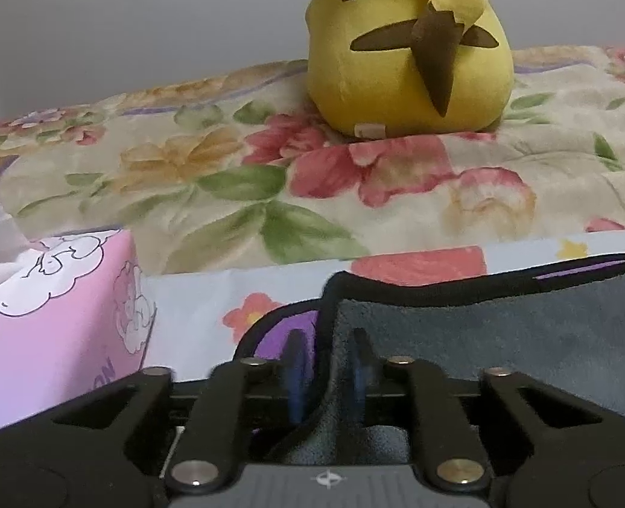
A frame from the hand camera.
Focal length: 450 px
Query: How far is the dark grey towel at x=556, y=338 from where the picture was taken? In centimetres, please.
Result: ~18.4 cm.
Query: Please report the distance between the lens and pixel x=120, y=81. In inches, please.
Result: ~53.9 in.
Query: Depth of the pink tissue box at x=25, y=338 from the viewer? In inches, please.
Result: ~5.5 in.
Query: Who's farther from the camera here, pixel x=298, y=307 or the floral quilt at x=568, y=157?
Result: The floral quilt at x=568, y=157.
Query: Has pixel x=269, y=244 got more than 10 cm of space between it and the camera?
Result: Yes.
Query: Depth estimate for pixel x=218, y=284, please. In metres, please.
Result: ~0.257 m.
